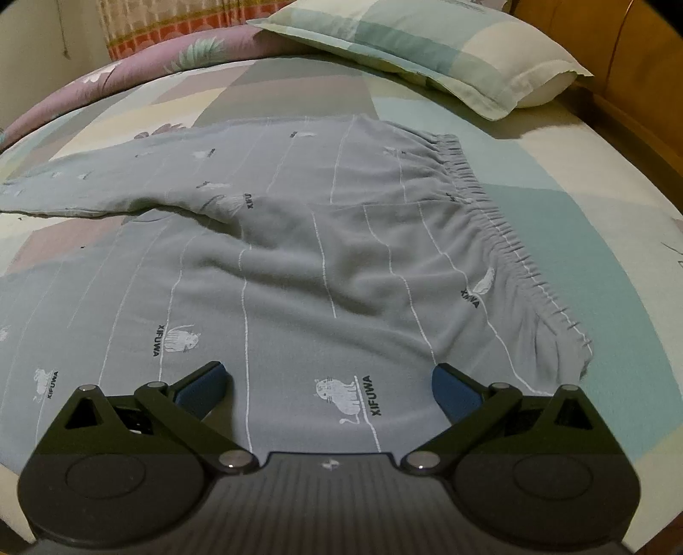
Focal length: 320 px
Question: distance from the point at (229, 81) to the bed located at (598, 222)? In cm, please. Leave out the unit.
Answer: 63.1

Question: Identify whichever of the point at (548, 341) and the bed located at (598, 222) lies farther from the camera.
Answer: bed located at (598, 222)

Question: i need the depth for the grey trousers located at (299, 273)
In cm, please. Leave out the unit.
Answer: 17.4

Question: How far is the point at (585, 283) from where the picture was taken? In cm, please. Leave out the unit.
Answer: 17.4

